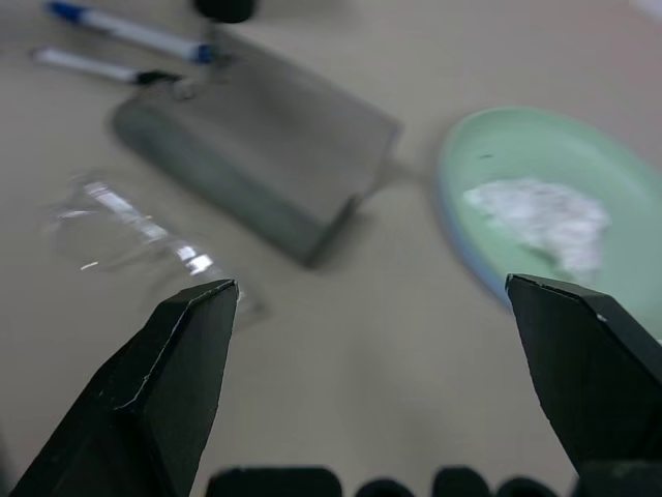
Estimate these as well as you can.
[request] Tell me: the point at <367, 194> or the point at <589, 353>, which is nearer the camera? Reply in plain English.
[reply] The point at <589, 353> is closer to the camera.
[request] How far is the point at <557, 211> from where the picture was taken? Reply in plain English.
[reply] Its depth is about 27.5 centimetres.
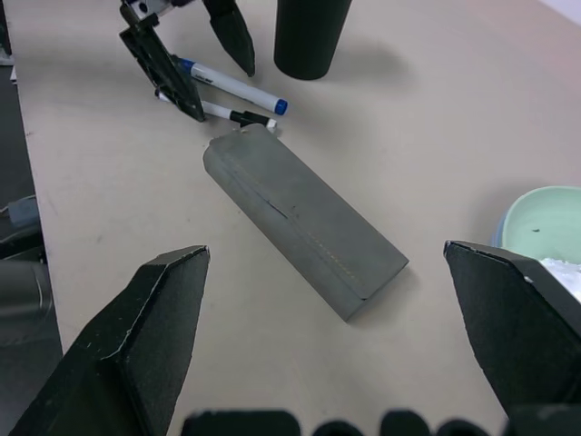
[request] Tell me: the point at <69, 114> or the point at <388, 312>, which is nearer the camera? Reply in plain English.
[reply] The point at <388, 312> is closer to the camera.
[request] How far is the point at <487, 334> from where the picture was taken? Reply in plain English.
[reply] Its depth is about 8.1 centimetres.
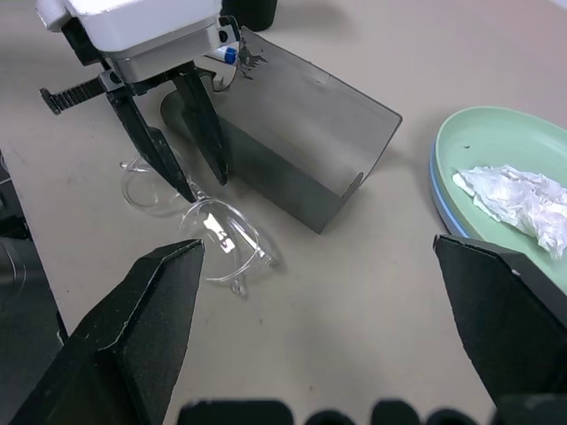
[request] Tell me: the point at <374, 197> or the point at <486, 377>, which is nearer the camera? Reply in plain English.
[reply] The point at <486, 377> is closer to the camera.
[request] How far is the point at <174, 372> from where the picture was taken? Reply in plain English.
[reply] Its depth is about 7.8 centimetres.
